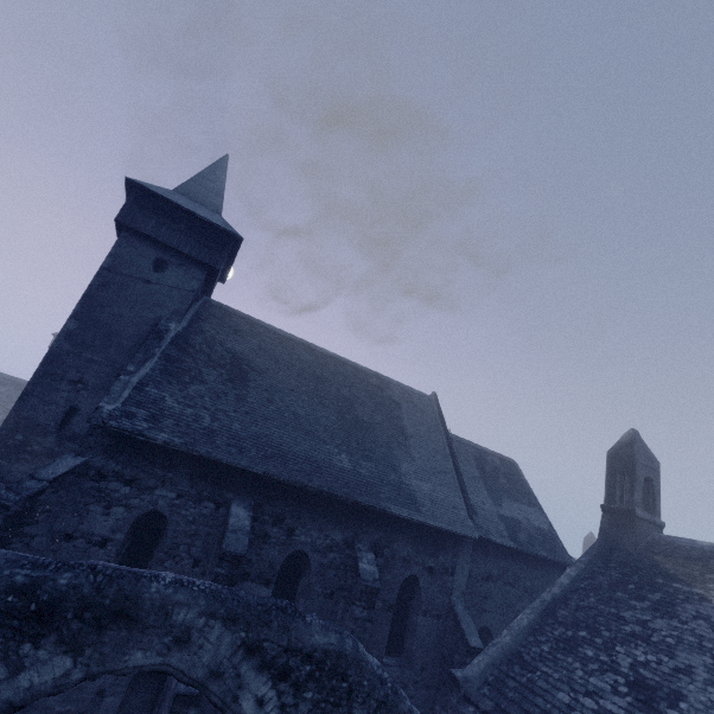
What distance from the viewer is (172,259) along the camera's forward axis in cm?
1427

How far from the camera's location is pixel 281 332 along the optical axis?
56.5 feet

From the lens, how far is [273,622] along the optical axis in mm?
6825

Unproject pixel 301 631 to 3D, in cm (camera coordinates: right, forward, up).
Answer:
(-104, 697, -516)

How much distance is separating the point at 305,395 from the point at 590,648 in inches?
470

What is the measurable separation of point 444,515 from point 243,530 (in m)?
7.57

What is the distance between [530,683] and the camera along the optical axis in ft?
34.7

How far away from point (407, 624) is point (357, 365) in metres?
10.6

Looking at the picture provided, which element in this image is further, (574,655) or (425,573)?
(425,573)

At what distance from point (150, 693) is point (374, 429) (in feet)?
33.6

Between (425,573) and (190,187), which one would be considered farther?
(190,187)

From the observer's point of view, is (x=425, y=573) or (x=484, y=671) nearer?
(x=484, y=671)

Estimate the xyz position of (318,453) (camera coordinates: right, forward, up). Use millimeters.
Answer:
(-1345, 13073, -3385)

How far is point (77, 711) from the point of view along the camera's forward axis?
336 inches

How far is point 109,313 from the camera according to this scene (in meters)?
12.9

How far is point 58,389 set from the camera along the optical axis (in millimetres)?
11721

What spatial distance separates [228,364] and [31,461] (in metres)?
6.30

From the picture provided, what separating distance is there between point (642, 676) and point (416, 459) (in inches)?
345

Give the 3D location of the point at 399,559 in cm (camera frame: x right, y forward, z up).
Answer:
(144, 1294, -701)

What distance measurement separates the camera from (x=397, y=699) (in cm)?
729

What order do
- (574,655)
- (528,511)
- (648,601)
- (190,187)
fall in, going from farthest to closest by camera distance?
(528,511)
(190,187)
(648,601)
(574,655)

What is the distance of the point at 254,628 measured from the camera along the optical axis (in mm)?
6677

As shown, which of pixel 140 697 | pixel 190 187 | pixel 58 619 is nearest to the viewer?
pixel 58 619
